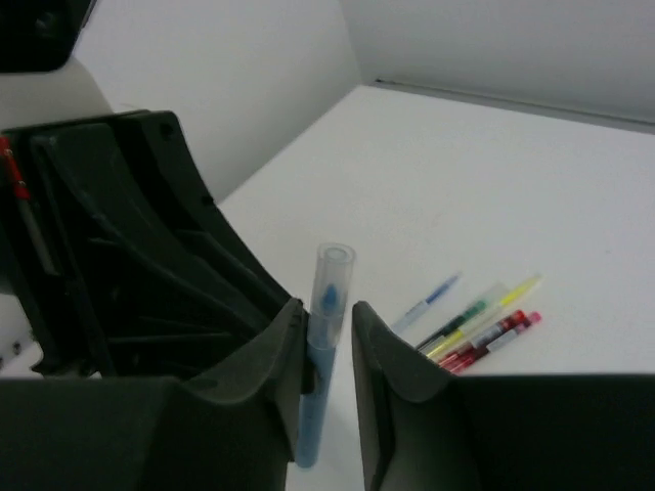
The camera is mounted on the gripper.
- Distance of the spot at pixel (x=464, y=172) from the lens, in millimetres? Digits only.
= 533
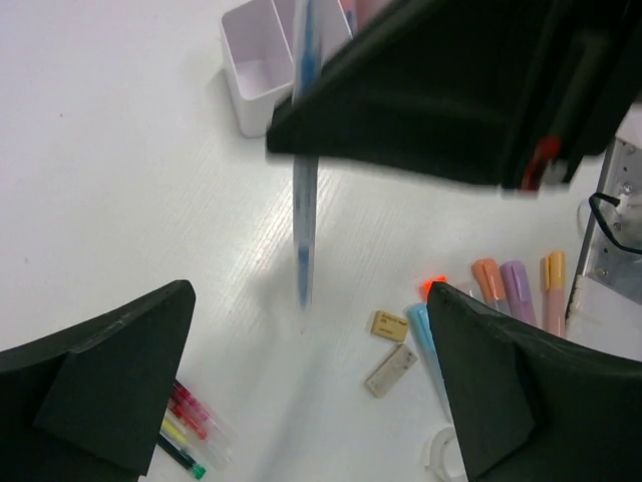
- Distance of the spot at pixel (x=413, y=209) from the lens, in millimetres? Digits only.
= 425
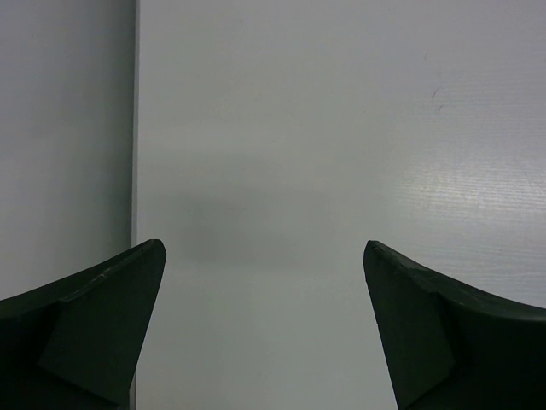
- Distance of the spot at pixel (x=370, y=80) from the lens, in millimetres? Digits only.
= 357
